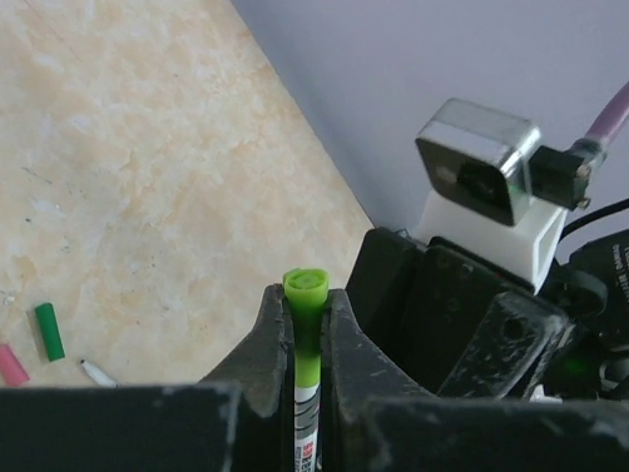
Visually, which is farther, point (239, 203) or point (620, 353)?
point (239, 203)

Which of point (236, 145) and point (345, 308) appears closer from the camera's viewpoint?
point (345, 308)

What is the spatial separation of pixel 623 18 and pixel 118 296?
586 millimetres

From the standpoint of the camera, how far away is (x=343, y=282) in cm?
64.3

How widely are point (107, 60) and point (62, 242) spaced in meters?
0.193

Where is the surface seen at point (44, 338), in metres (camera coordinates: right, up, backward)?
(-0.195, -0.074, -0.348)

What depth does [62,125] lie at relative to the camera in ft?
1.360

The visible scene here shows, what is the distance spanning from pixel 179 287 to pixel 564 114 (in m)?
0.499

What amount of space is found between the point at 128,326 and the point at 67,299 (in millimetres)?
54

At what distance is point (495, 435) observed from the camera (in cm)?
3.2

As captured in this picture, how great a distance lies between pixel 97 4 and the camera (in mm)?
478

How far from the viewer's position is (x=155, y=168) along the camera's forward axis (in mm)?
475

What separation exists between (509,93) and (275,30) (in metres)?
0.328

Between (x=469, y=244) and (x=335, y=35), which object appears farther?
(x=335, y=35)

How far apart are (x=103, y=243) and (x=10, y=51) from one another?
17.6cm

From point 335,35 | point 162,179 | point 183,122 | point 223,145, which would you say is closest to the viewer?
point 162,179

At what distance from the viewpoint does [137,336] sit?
1.345ft

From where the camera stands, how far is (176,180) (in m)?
0.488

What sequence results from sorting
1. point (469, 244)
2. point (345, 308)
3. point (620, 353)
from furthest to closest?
point (620, 353) > point (469, 244) > point (345, 308)

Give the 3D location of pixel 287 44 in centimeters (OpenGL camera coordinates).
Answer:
(-3.8, 27.2, -69.3)

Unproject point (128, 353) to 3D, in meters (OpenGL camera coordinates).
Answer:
(-0.153, -0.097, -0.400)

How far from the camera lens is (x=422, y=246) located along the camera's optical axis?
0.708 ft

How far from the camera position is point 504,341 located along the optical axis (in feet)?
0.574
